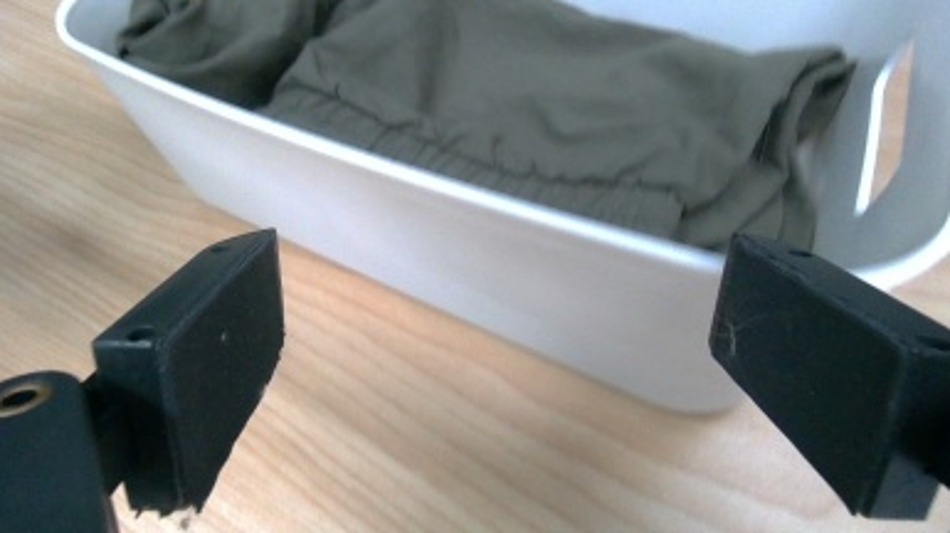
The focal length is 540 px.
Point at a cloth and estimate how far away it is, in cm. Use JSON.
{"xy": [608, 119], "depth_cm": 22.3}
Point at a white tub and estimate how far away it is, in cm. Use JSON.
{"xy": [598, 292], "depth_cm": 13.9}
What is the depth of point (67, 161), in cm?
29.1
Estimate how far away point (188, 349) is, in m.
0.065
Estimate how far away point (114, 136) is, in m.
0.299
